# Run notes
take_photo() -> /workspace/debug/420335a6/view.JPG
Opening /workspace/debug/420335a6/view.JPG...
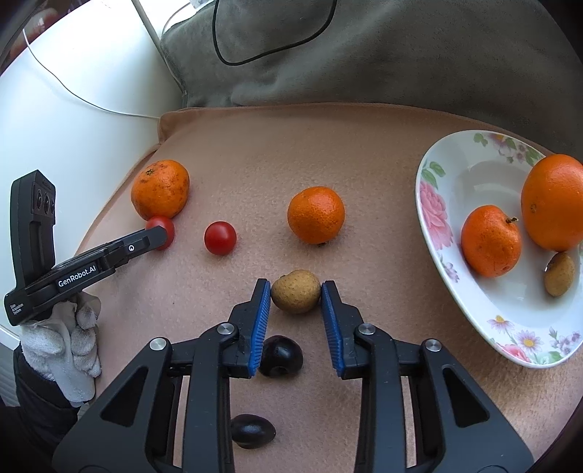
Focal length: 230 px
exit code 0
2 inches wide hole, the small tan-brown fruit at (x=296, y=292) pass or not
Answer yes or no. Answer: Yes.
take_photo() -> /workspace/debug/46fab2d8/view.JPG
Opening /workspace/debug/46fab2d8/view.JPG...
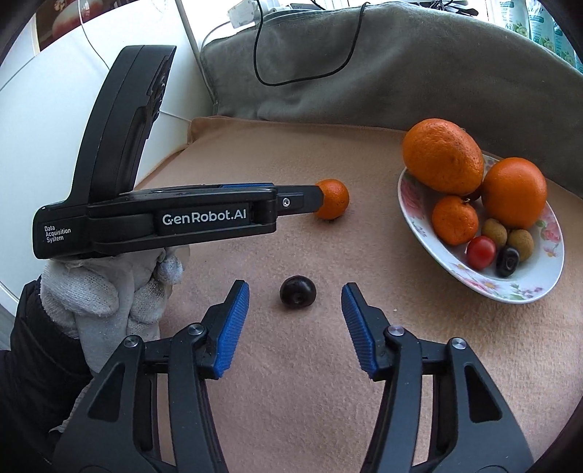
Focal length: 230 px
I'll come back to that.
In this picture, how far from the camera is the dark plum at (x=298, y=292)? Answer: Roughly 5.6 inches.
